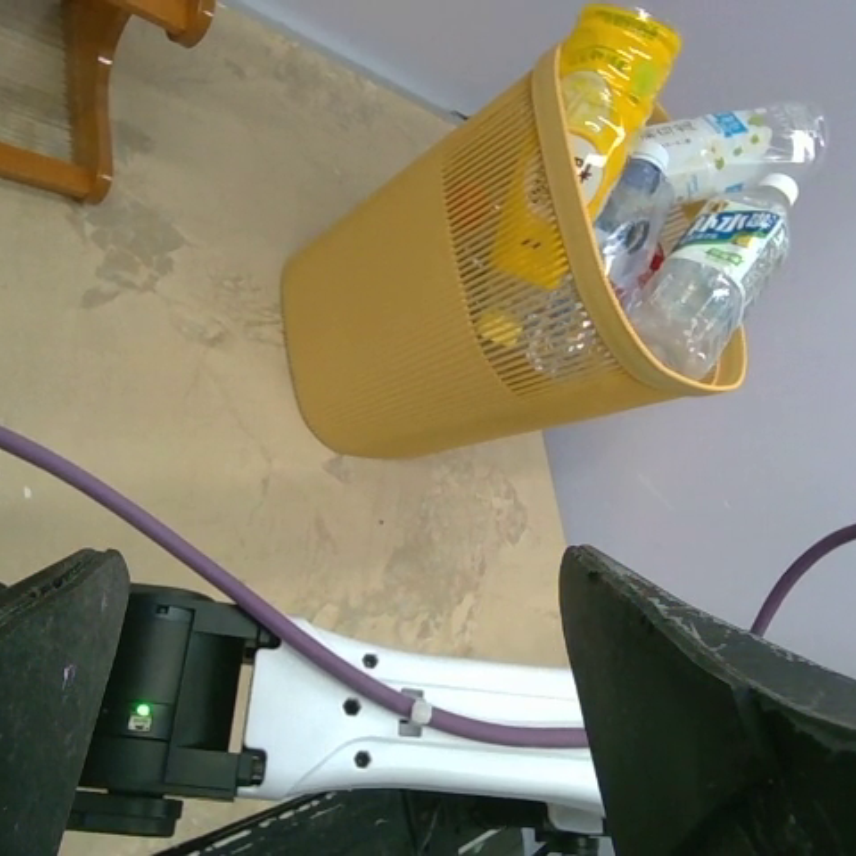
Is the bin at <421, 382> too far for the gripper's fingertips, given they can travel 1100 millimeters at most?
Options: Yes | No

No

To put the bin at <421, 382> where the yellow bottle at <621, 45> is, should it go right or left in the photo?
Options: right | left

right

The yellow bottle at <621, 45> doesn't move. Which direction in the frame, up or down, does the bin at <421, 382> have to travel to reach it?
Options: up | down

up

